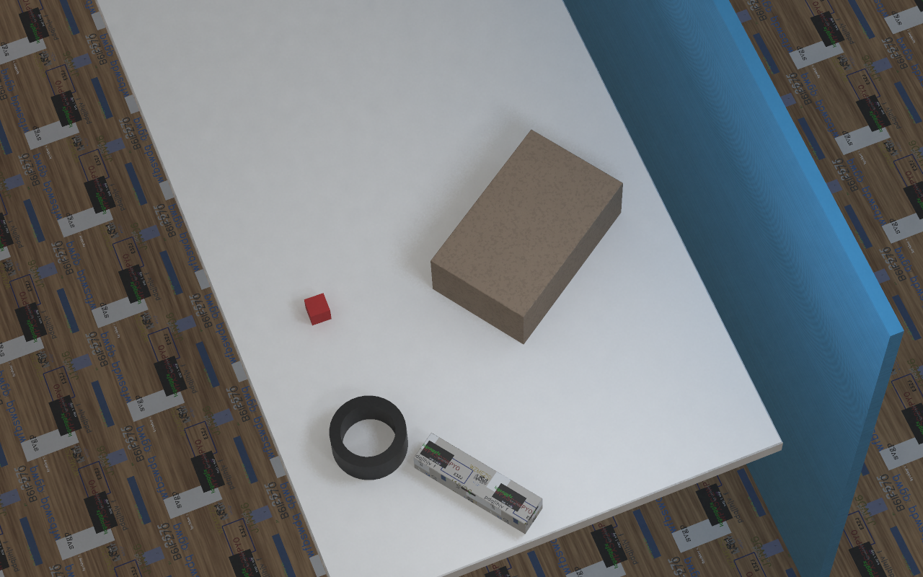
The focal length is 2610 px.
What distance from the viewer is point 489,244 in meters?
3.658

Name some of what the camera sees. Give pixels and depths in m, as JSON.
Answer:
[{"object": "cube", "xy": [317, 309], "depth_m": 3.692}]

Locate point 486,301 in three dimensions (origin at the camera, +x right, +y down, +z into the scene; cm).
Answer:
(3.5, 1.8, 364.4)

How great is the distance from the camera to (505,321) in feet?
12.010

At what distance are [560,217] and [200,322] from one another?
1.096m

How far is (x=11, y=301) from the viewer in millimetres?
4607

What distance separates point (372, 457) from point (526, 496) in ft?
0.711

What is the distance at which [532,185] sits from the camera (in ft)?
12.131

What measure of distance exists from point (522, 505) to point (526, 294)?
297mm

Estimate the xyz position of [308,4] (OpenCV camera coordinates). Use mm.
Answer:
(-230, -428, 3945)

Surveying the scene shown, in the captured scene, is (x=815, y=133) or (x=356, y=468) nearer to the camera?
(x=356, y=468)

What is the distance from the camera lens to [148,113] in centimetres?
387.0

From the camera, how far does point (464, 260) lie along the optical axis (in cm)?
364.9

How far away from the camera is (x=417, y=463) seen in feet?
11.774

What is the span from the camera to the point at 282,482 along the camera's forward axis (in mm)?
4446

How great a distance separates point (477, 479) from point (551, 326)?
0.272 meters

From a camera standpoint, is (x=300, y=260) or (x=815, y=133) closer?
(x=300, y=260)

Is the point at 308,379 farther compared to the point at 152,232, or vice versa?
the point at 152,232
